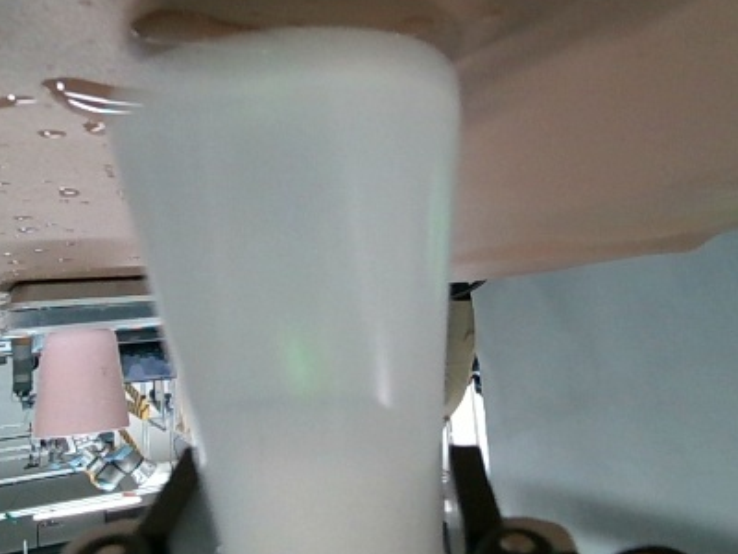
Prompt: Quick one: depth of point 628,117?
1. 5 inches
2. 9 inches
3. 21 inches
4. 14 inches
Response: 2. 9 inches

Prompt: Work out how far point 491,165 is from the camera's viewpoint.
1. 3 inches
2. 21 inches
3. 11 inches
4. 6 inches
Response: 3. 11 inches

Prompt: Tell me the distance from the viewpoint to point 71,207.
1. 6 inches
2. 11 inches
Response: 2. 11 inches

